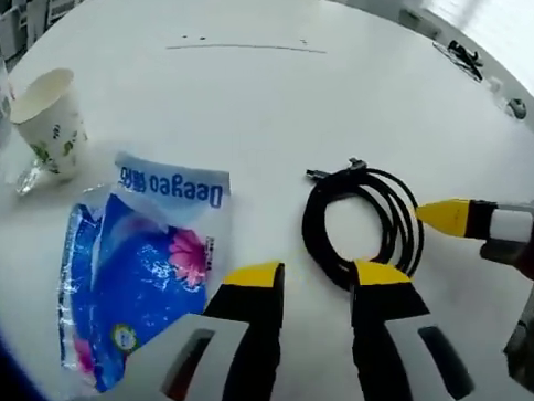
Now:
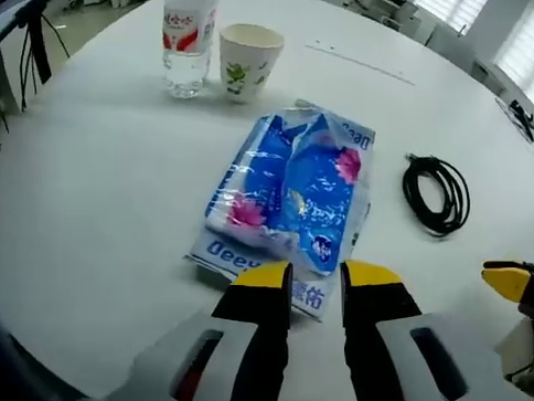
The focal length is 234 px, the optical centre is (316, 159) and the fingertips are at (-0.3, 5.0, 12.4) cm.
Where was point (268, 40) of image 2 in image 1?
[52, 93]
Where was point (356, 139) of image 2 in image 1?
[202, 194]
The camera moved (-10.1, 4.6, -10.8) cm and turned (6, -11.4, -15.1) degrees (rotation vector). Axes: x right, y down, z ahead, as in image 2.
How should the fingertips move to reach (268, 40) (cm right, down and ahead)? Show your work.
Same point in image 1: (52, 93)
Lens distortion: too large to triangulate
Estimated depth: about 24.6 cm
Right of the camera: about -5.7 cm
Down from the camera: about -14.0 cm
From the fingertips = (right, down, depth) - fingertips = (-5.7, -14.0, 24.6) - (-0.3, 5.0, 12.4) = (-5.4, -19.0, 12.2) cm
Between the fingers? no
